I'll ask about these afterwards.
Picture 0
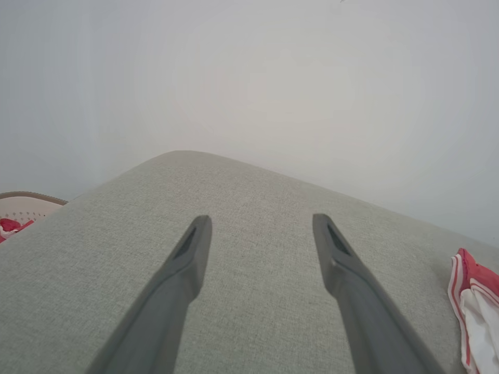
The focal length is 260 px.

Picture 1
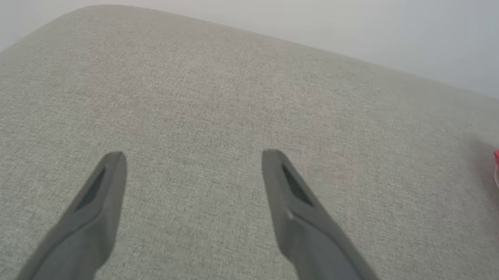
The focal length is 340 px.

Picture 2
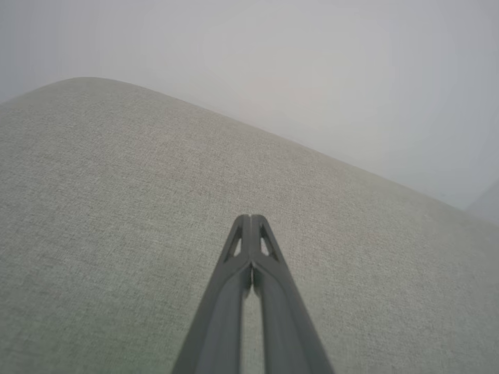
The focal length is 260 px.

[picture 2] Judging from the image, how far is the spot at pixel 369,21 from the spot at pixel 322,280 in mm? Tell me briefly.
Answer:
Around 513mm, point to point.
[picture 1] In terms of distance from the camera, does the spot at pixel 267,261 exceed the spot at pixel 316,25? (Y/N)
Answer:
N
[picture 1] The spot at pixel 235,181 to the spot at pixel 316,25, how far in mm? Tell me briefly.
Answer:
Best guess: 477mm.
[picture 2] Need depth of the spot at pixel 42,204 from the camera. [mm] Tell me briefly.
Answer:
192mm from the camera.
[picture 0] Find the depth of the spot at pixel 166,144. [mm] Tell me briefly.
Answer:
The camera is 767mm from the spot at pixel 166,144.
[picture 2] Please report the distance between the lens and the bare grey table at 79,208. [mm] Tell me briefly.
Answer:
That's 198mm.
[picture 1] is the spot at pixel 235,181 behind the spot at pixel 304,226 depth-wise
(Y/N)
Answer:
Y
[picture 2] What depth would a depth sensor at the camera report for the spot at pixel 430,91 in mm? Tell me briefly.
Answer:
Roughly 551mm.
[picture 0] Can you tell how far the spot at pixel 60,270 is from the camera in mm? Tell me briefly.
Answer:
Close to 236mm.
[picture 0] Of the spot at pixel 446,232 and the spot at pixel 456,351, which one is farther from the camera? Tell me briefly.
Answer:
It's the spot at pixel 446,232.
